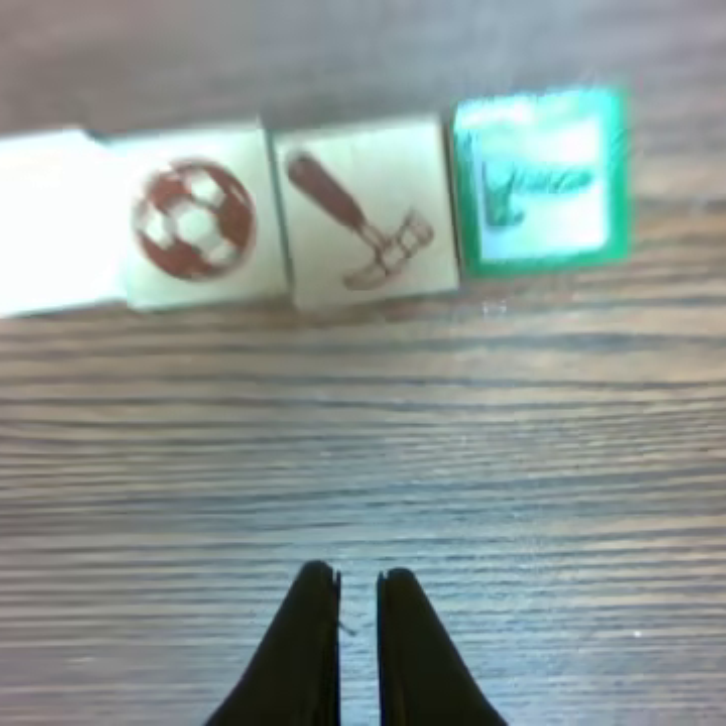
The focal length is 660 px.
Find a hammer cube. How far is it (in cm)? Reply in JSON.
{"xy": [370, 210], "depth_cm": 11.6}
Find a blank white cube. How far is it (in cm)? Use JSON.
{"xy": [13, 224], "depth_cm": 11.7}
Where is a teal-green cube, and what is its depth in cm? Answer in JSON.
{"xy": [541, 178], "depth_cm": 11.4}
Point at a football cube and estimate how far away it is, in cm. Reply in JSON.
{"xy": [194, 224], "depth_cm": 11.6}
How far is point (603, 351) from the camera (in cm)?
15.1
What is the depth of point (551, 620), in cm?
16.6
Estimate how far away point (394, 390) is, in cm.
15.3
